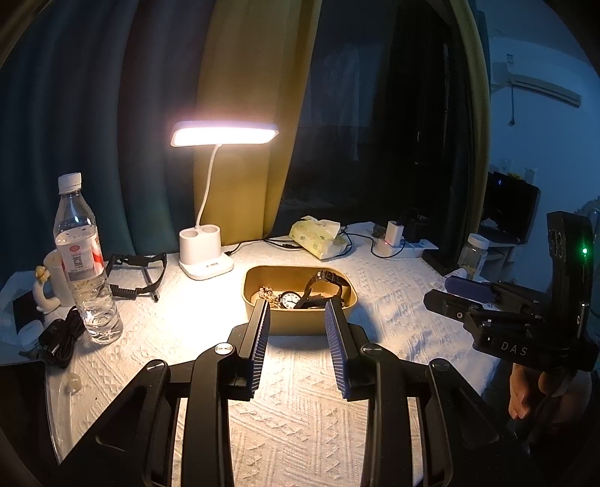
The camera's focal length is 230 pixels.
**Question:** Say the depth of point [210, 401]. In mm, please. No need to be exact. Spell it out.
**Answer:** Fifty-two millimetres.

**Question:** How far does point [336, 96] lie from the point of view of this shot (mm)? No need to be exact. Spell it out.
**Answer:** Eight hundred twenty-eight millimetres.

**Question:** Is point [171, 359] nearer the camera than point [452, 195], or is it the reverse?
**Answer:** Point [171, 359].

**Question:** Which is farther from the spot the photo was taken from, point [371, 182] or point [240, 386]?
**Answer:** Point [371, 182].

